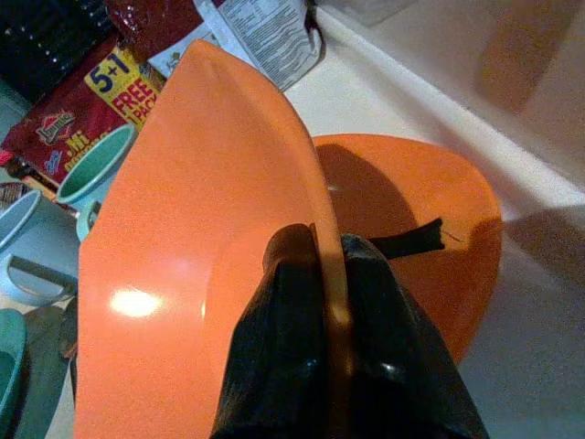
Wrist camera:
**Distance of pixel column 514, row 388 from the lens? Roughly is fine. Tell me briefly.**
12 cm or so.

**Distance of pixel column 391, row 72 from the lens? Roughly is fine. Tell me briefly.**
22 cm or so.

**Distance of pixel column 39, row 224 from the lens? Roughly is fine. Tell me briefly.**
31 cm or so.

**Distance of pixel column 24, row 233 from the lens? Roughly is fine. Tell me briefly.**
30 cm or so.

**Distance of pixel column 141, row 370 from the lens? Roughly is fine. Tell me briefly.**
20 cm or so.

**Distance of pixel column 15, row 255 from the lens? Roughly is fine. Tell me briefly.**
30 cm or so.

